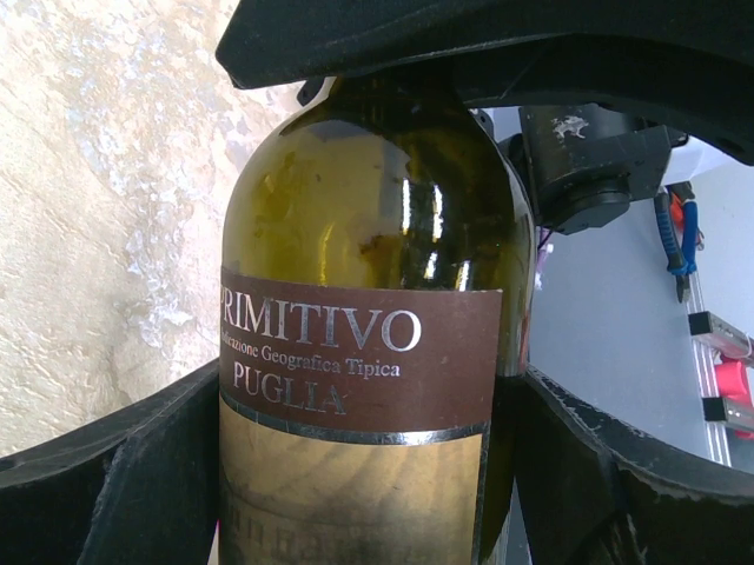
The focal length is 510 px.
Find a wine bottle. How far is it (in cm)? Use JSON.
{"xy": [377, 267], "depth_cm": 8.9}
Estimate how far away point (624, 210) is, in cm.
27.8
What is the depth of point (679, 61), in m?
0.11
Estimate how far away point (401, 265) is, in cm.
9.0
